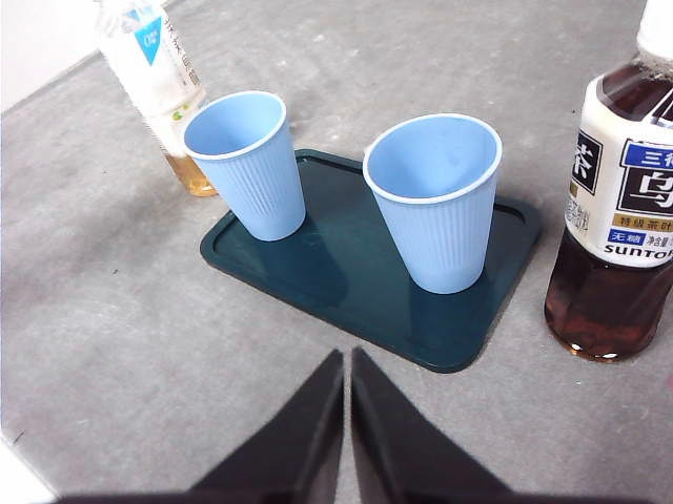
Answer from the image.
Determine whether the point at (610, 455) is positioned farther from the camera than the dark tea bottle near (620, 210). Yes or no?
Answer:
Yes
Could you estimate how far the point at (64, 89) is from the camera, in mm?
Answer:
749 millimeters
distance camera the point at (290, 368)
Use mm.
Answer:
343 millimeters
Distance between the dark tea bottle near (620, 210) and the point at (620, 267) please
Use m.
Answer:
0.037 meters
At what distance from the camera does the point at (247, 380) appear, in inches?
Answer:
13.6 inches
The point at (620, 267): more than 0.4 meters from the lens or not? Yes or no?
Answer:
No
